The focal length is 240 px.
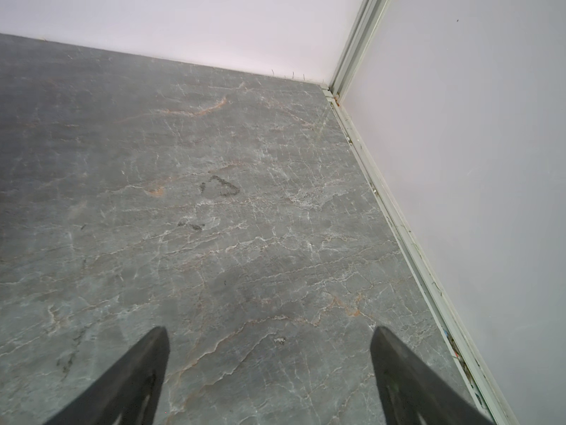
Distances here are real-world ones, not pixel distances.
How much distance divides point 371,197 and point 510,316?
0.646 ft

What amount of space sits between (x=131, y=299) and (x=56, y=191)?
145 millimetres

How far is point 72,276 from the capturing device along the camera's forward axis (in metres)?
0.20

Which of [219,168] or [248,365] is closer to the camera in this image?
[248,365]

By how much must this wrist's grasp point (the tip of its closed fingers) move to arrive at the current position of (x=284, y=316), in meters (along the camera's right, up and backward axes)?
(0.007, -0.048, -0.143)

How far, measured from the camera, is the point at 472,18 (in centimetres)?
30.8

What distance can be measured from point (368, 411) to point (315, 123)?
390 millimetres

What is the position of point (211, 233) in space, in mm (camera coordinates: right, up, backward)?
(-82, -22, -264)

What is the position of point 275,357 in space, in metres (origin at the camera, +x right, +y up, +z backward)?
(-0.007, -0.121, -0.216)

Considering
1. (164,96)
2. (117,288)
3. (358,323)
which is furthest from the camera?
(164,96)

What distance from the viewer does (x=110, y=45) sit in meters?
0.41

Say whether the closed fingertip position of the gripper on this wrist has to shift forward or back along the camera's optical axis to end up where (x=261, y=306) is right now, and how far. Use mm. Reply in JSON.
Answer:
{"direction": "forward", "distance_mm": 142}

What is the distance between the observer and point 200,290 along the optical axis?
0.747ft

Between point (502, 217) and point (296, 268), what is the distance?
0.24 metres

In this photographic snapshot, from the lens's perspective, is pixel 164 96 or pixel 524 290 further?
pixel 164 96

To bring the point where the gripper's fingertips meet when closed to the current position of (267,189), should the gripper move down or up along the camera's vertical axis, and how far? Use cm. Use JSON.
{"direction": "up", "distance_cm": 7.7}

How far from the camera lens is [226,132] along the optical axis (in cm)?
36.4

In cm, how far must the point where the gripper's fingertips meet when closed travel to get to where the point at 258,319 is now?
14.3

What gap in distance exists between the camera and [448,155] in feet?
1.12

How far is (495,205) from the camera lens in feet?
0.96

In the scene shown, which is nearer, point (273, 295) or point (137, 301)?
point (137, 301)

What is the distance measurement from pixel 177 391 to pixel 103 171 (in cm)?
23.2

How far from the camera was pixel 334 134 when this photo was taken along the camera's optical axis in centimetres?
44.2

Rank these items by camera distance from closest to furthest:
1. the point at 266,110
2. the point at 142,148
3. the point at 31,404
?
the point at 31,404, the point at 142,148, the point at 266,110

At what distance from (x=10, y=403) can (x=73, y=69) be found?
40.8 cm

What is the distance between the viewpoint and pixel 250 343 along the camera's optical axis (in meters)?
0.22

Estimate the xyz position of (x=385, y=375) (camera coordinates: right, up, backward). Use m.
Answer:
(0.035, -0.052, -0.086)
